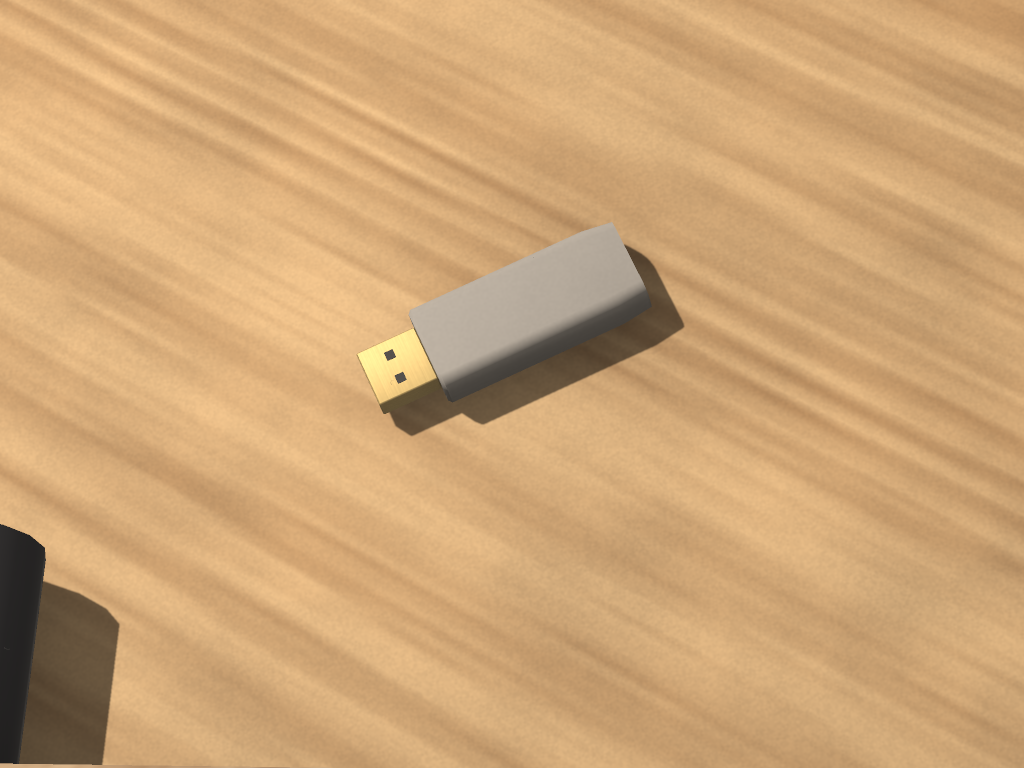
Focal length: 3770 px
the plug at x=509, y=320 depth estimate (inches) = 27.5
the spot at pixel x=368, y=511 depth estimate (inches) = 27.4
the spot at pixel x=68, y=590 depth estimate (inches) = 27.5
